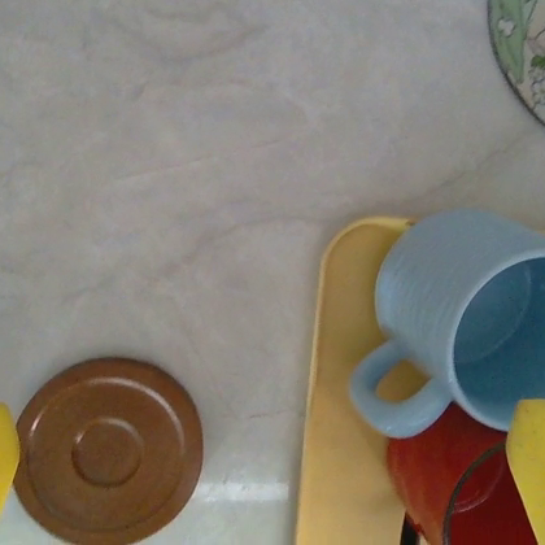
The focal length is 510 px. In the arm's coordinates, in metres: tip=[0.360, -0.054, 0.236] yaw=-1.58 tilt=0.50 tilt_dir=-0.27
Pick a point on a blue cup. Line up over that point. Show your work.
Blue cup: pixel (498, 318)
Going straight down, the gripper lands at: (208, 303)
Offset right in the picture ≈ 0.177 m
Offset up in the picture ≈ -0.011 m
Picture right, in the arm's axes = (cos(yaw), sin(yaw)) = (cos(-1.58), sin(-1.58)) = (-0.009, -1.000)
Picture up, in the arm's axes = (-sin(yaw), cos(yaw)) = (1.000, -0.009)
Move = offset right × picture right + offset up × picture up = 0.177 × (-0.009, -1.000) + (-0.011) × (1.000, -0.009) = (-0.013, -0.177) m
Target = tip + move = (0.360, -0.054) + (-0.013, -0.177) = (0.347, -0.231) m
Length of the move = √((-0.013)² + (-0.177)²) = 0.177 m
Lined up to begin with (within 0.02 m)? 0.177 ≥ 0.02, so no
